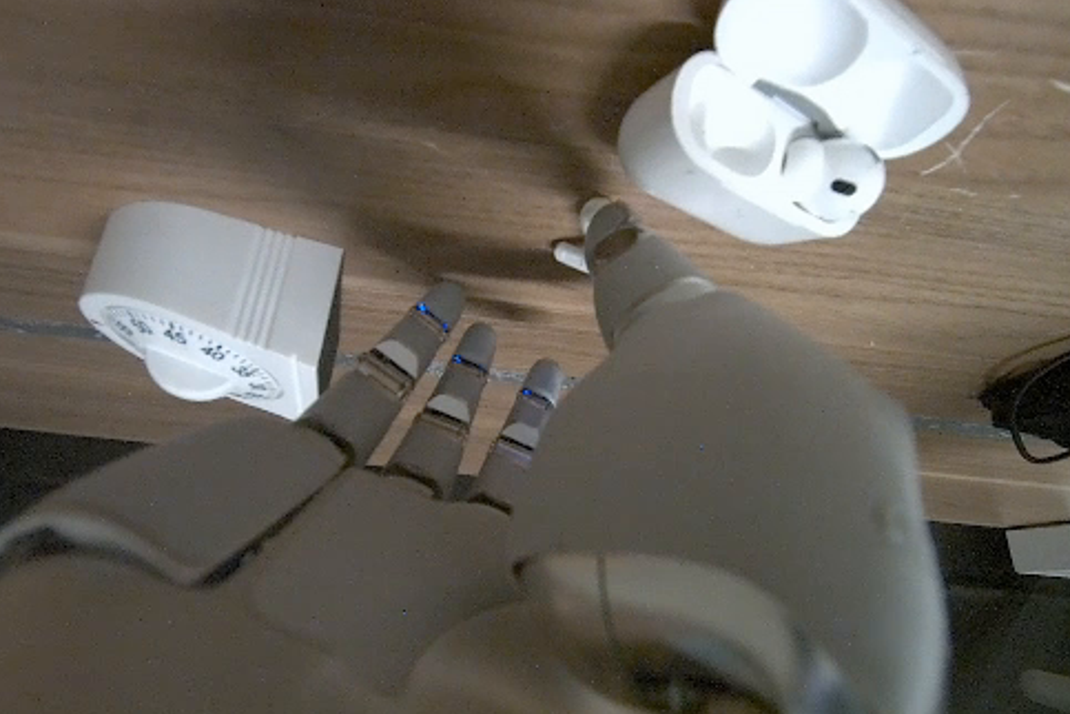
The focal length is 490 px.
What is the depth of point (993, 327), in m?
0.20
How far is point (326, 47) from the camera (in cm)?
11.6
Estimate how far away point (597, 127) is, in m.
0.13
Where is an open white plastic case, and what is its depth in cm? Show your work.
Position in the image: (794, 116)
Edge pixels: (714, 48), (881, 191)
Size in the image = sqrt((881 - 714)^2 + (191 - 48)^2) = 220 px
Physical size ≈ 4.7 cm
Distance = focal length * physical size / size in the image = 490 * 4.7 / 220 = 10.5 cm
